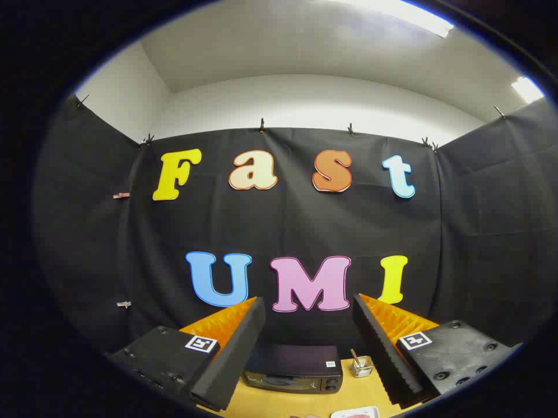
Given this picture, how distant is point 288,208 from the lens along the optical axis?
2.834ft

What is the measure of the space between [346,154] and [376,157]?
7.43 inches

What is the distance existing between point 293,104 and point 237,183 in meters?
1.117

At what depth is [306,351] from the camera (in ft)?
1.924

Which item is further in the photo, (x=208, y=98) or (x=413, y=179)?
(x=208, y=98)

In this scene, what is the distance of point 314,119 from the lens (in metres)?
1.085

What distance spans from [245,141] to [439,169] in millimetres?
1261

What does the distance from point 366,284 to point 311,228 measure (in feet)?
1.308

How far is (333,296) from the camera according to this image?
727 millimetres

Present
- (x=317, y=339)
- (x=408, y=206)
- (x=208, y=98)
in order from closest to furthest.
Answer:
(x=317, y=339) < (x=408, y=206) < (x=208, y=98)

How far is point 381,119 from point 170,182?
1767mm

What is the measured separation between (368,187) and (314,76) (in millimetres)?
1783

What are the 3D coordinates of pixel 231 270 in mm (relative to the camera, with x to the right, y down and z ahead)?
(-220, 306, 783)

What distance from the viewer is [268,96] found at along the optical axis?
1.503 metres

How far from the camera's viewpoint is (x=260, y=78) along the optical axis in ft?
5.377

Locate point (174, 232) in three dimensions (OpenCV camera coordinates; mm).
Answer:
(-524, 124, 841)

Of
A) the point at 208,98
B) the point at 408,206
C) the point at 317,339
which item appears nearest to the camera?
the point at 317,339

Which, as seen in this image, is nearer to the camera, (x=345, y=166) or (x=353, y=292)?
(x=353, y=292)

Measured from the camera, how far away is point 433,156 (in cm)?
96.8

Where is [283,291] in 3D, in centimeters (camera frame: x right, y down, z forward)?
(1.0, 40.4, 74.4)

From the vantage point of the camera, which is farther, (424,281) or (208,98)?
(208,98)

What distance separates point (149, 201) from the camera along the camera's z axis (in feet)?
2.926

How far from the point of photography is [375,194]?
87.4 centimetres
